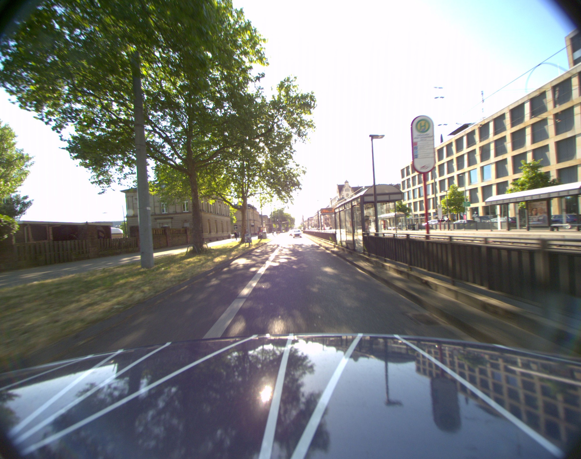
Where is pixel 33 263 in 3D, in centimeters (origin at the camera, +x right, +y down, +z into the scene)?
(-1497, 182, 1185)

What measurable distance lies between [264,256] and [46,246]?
1339 centimetres

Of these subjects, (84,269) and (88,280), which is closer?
(88,280)

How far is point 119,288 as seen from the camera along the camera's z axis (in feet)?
20.3

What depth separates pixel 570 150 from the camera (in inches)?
1030

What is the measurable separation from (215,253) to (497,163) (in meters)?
48.0

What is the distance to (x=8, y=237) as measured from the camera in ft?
35.7

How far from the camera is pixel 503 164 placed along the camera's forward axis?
34582mm

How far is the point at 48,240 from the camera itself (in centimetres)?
1366

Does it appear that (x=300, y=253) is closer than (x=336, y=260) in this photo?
No

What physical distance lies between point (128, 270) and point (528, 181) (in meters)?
39.8

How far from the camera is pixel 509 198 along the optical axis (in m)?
15.1

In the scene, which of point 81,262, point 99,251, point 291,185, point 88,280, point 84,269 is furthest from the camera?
point 291,185

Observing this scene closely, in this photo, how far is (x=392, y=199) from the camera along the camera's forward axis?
864cm

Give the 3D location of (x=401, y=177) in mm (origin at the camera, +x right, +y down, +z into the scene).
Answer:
(35539, -17477, 65936)

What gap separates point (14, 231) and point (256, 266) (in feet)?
44.1

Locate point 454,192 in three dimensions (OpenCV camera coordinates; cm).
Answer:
(2948, -706, 3682)

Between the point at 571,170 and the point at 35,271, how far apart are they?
53.2 metres

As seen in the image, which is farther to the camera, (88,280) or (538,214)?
(538,214)

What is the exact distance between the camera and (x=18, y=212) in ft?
62.8

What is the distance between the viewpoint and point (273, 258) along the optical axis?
1199 cm

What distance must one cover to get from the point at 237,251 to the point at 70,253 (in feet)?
36.2

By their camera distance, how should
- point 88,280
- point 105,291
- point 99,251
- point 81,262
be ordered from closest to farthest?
1. point 105,291
2. point 88,280
3. point 81,262
4. point 99,251
